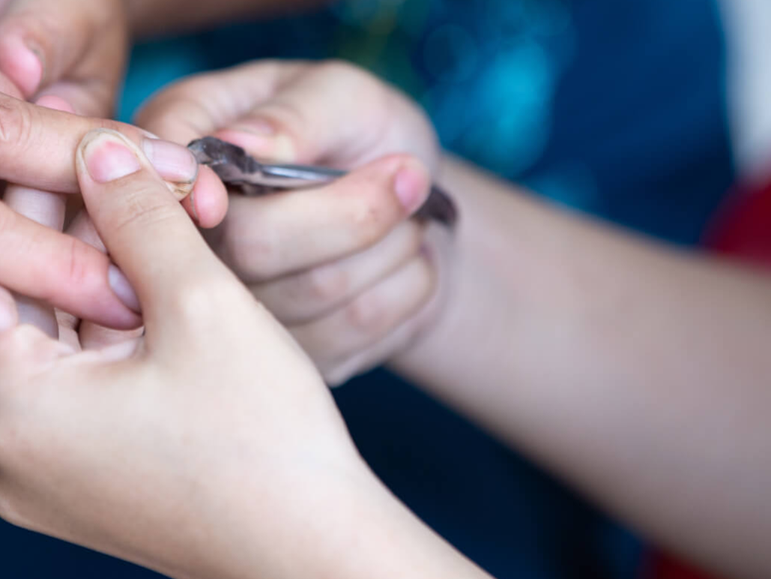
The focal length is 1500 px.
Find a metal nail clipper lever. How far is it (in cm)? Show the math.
Pixel: (293, 176)
Edges: (189, 148), (457, 211)
Apparent size = sqrt((457 - 189)^2 + (211 - 148)^2) = 275 px
True size ≈ 6.3 cm
Depth = focal length * true size / apparent size = 1500 * 6.3 / 275 = 34.4 cm
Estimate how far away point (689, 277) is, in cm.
44.3
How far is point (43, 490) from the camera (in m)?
0.289
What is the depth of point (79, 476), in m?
0.284
